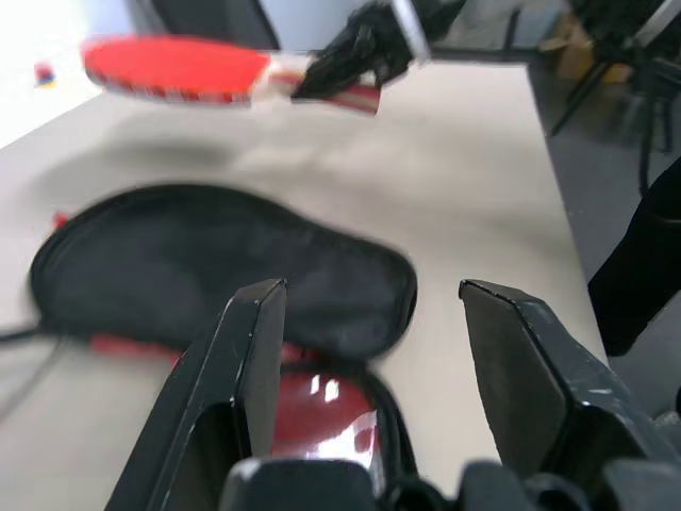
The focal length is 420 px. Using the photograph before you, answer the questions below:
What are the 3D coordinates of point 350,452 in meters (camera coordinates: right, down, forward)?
(0.006, 0.101, 0.216)

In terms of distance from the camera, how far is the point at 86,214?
35.4 cm

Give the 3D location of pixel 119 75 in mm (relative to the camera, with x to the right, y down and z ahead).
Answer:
(-180, -150, 340)

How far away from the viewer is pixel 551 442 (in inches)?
2.49

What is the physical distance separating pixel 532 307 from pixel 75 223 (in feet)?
1.22

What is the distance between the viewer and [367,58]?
333mm

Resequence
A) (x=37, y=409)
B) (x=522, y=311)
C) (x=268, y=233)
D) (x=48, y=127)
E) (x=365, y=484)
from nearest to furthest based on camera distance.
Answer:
(x=365, y=484), (x=522, y=311), (x=37, y=409), (x=268, y=233), (x=48, y=127)

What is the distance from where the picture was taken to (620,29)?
0.979 feet

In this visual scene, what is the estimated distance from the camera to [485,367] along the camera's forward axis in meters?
0.09

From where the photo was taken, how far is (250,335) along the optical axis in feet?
0.23

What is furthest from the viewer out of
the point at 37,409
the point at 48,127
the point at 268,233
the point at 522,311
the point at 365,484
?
the point at 48,127

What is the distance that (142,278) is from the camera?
30.5 cm

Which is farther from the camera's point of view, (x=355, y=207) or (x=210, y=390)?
(x=355, y=207)

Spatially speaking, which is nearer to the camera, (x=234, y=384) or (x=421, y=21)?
(x=234, y=384)

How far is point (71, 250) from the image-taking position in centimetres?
32.2

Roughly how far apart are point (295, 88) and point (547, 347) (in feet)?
1.16

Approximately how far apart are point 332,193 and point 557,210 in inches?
8.21

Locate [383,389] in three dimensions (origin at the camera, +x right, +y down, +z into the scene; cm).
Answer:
(2.5, 7.5, 23.9)

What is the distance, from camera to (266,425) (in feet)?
0.24

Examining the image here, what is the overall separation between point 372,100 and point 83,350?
29.8 centimetres

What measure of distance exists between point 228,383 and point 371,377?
194mm

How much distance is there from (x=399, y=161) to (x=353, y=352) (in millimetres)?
253

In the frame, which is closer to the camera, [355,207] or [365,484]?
[365,484]
